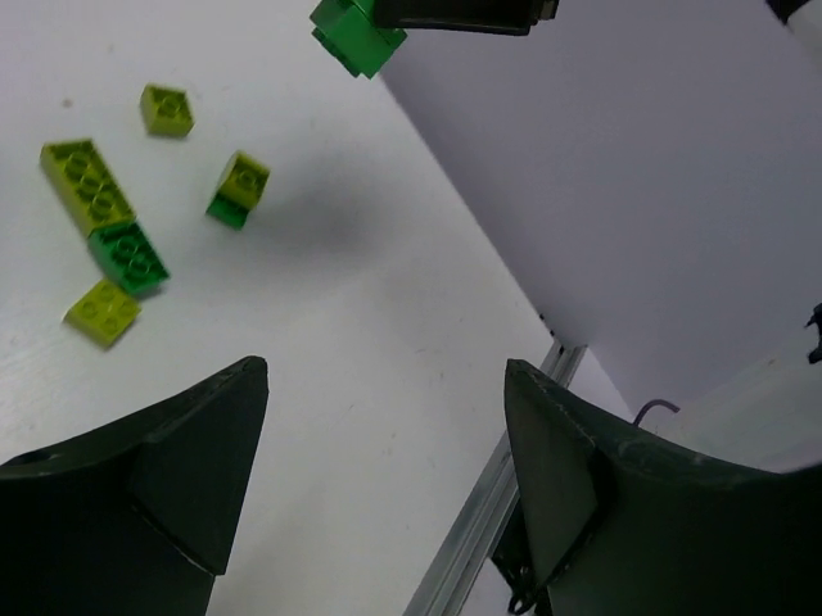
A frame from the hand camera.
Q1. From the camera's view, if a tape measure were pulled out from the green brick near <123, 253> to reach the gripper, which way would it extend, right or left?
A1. Right.

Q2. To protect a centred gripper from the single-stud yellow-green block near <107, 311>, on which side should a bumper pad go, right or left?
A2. Left.

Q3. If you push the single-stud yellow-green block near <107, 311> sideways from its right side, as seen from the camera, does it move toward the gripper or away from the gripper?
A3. Away from the gripper.

